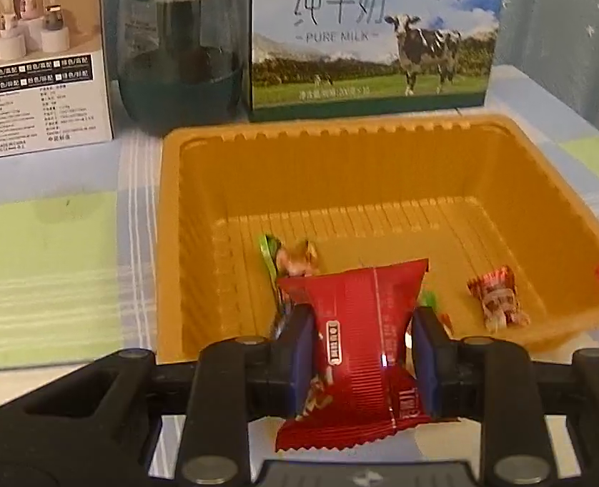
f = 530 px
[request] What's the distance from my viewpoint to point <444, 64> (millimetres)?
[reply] 536
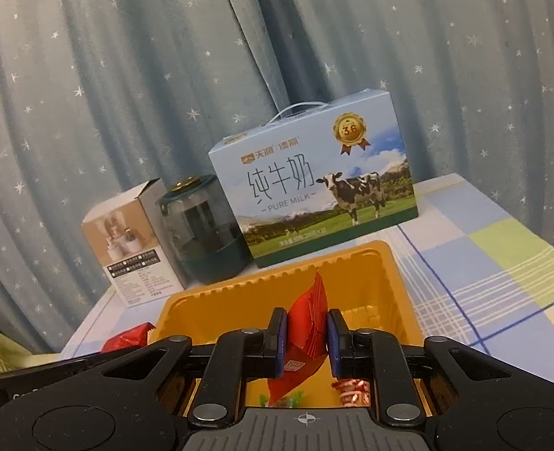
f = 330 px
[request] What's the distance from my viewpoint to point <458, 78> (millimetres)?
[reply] 571
